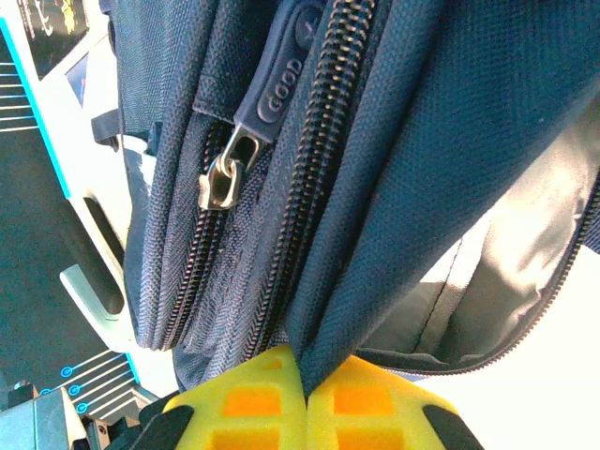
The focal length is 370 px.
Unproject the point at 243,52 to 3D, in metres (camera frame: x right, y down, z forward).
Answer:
(-0.012, -0.037, 0.077)

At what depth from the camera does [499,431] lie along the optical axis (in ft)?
0.623

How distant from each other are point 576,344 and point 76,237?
0.540m

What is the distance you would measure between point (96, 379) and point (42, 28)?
1.909 ft

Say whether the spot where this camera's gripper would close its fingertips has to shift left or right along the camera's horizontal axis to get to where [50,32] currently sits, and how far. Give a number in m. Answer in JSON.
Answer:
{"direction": "left", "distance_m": 0.268}

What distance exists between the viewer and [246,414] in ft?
0.199

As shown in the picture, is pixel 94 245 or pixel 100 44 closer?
pixel 100 44

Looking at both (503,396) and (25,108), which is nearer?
(503,396)

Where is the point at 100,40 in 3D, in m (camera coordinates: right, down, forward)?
(-0.193, -0.181, 0.350)

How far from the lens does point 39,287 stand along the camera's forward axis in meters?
0.631

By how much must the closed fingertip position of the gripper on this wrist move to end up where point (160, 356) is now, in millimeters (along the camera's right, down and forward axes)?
(-206, 152, 439)

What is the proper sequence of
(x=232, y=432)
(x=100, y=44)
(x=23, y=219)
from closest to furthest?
(x=232, y=432)
(x=100, y=44)
(x=23, y=219)

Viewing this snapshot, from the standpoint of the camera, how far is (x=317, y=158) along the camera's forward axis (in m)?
0.071

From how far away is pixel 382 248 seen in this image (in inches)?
2.52

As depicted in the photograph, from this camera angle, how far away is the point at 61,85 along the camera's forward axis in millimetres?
483

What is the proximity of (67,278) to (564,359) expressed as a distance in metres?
0.582

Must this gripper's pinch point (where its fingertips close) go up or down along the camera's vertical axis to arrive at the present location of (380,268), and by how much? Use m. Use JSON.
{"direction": "up", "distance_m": 0.028}

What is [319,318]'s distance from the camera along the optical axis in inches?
2.90

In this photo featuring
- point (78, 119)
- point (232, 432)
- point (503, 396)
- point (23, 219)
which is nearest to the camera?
point (232, 432)

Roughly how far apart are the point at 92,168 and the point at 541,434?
21.31 inches

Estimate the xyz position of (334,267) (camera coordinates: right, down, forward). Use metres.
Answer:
(0.006, 0.007, 0.071)

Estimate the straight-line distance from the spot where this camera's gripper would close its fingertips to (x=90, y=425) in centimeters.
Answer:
17.2

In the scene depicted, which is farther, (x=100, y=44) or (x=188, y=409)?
(x=100, y=44)

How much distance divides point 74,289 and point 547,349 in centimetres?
56.5

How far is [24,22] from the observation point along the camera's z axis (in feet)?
1.417

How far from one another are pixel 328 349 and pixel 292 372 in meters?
0.011

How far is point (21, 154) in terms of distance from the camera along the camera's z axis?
63.0 centimetres
